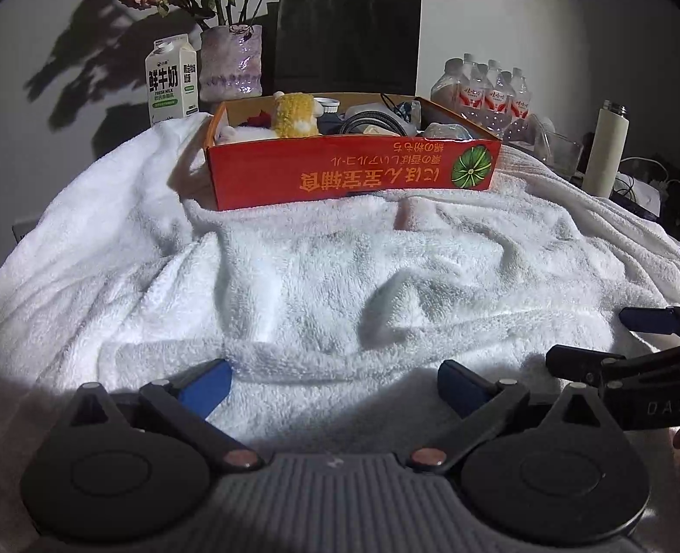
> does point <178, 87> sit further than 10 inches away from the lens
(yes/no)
yes
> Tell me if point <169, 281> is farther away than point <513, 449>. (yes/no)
yes
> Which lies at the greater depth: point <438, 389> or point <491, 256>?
point <491, 256>
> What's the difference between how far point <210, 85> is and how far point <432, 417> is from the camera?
13.1 inches
